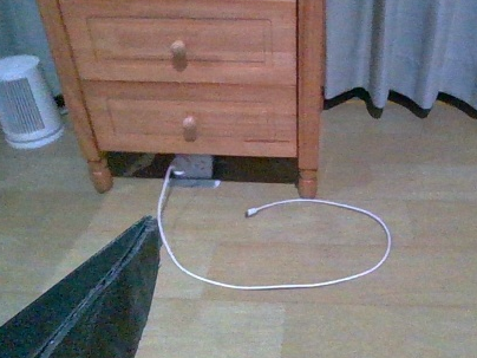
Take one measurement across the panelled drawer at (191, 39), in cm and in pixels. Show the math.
Actual size ≈ 38.2 cm
Opposite edges: (69, 36), (295, 42)
Size in pixels = √((295 − 69)² + (42 − 36)²) = 226 px
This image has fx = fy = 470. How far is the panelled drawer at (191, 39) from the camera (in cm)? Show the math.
Distance = focal length × actual size ÷ size in pixels = 470 × 38.2 ÷ 226 = 79.4 cm
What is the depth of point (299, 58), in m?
0.769
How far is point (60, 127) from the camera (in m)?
1.162
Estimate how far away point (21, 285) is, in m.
0.763
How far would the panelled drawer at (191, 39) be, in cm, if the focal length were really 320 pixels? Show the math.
Distance = focal length × actual size ÷ size in pixels = 320 × 38.2 ÷ 226 = 54.1 cm
